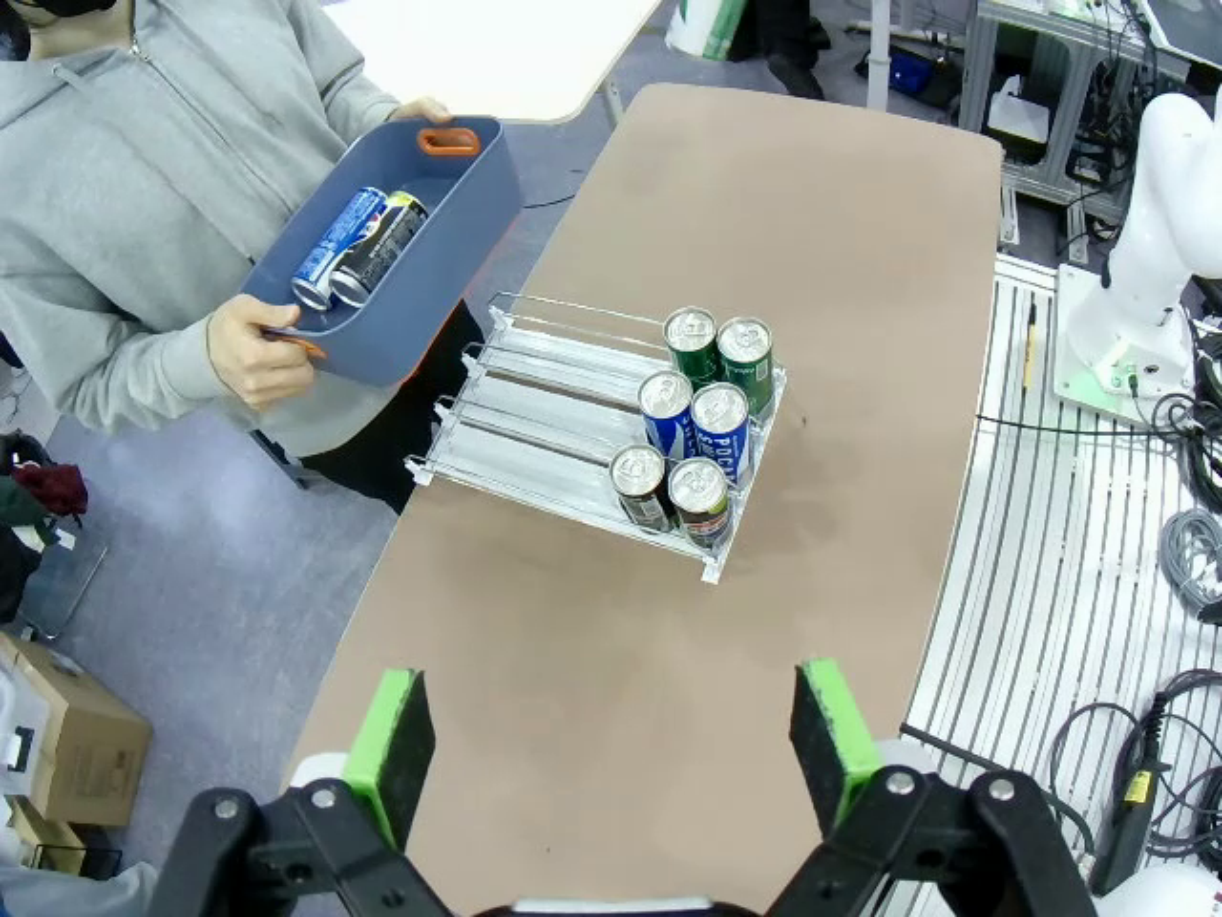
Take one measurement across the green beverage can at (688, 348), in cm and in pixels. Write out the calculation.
Real span: about 4.3 cm
Opposite edges: (670, 351), (716, 345)
Span in pixels = sqrt((716 - 670)^2 + (351 - 345)^2) = 46 px
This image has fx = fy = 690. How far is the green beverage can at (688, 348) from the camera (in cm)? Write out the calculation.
Depth = focal length * real span / span in pixels = 690 * 4.3 / 46 = 64.5 cm
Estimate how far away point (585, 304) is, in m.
0.865
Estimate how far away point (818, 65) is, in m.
2.359
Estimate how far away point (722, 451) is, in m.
0.623
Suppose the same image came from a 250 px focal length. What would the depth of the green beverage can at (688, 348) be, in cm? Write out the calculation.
Depth = focal length * real span / span in pixels = 250 * 4.3 / 46 = 23.4 cm
